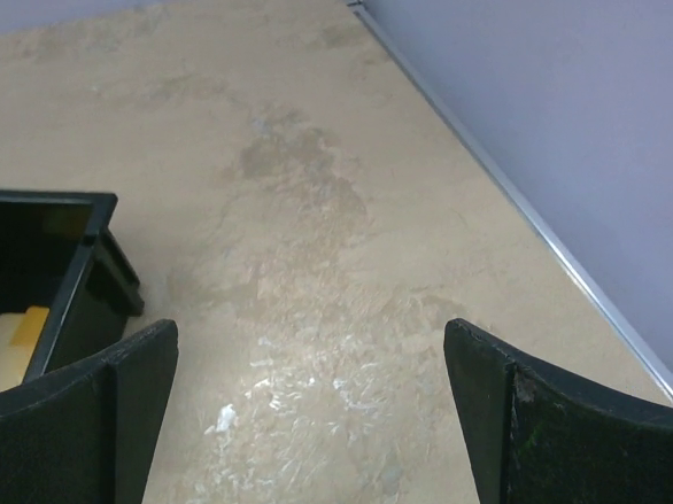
The metal rail at (501, 172) — left of the gripper or not? (Y/N) Answer: N.
Still short of the metal rail at (501, 172) after the jaws advance 400 mm straight ahead? (Y/N) Answer: N.
